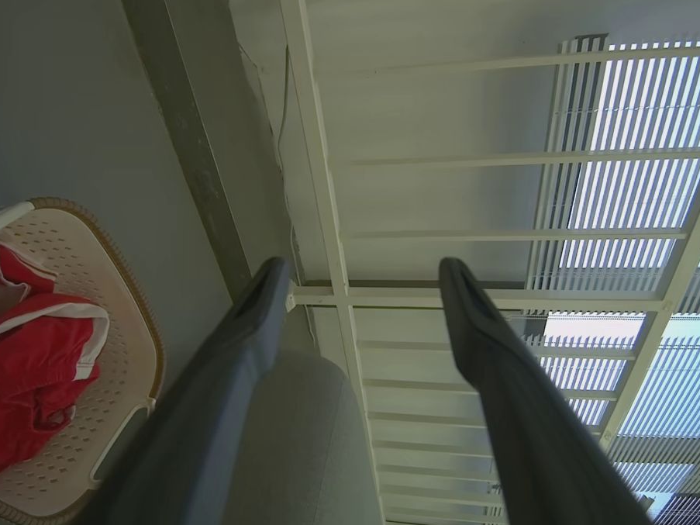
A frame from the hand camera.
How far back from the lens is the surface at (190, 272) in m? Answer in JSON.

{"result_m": 0.771}

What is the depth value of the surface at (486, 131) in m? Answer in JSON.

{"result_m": 0.837}

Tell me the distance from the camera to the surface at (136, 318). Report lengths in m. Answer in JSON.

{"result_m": 0.465}

